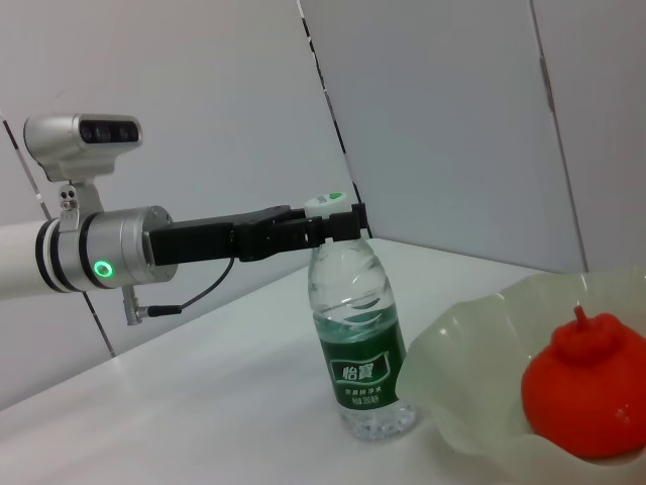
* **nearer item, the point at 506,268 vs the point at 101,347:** The point at 506,268
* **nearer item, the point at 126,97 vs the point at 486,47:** The point at 486,47
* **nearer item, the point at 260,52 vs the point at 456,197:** The point at 456,197
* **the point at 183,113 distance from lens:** 795 millimetres
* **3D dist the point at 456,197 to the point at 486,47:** 190 millimetres
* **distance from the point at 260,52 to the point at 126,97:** 189 millimetres
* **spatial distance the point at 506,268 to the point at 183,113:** 447 millimetres
